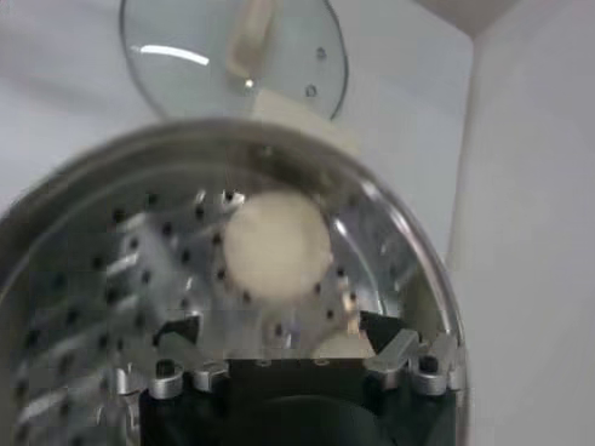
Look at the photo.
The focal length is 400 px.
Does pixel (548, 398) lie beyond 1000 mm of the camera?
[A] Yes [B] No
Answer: B
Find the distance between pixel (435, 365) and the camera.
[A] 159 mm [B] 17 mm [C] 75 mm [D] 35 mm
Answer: A
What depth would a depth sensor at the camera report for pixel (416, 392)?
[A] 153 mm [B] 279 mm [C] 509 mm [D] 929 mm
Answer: A
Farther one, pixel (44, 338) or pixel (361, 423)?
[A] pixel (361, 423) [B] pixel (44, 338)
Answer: B
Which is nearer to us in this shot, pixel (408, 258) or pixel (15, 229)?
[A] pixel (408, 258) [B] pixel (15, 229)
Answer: B
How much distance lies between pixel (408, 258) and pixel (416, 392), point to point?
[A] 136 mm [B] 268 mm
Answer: A
